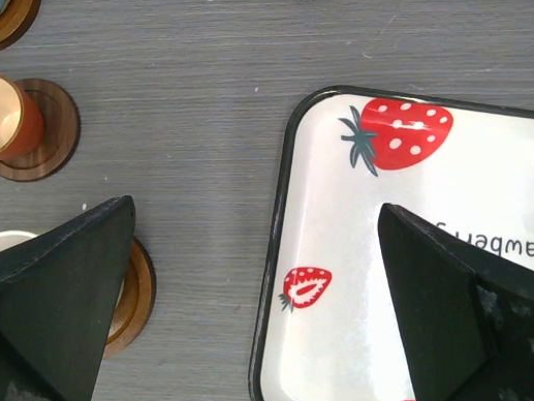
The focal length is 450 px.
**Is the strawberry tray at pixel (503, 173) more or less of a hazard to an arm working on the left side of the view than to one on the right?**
less

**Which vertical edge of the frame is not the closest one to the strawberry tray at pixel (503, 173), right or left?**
left

